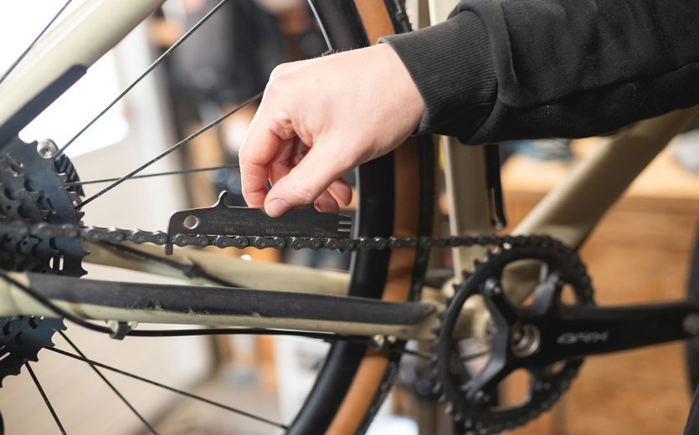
1. The spot at pixel (394,207) and the black sweatshirt cuff: which of them is farther from the lens? Answer in a sentence.
As for the spot at pixel (394,207) and the black sweatshirt cuff, the farther away is the spot at pixel (394,207).
2. Does the spot at pixel (460,48) lie beyond 60 in of the camera?
No
3. Find the depth of the spot at pixel (416,89). Answer in a sentence.
The spot at pixel (416,89) is at a depth of 25.9 in.
4. Please report the distance between the lens and the spot at pixel (180,307). Answer in a sentence.
From the lens, the spot at pixel (180,307) is about 28.9 in away.
5. dist the spot at pixel (416,89) to the black sweatshirt cuff near (449,74)? Answer in a sentence.
Measured point to point, the spot at pixel (416,89) and the black sweatshirt cuff near (449,74) are 1.1 in apart.
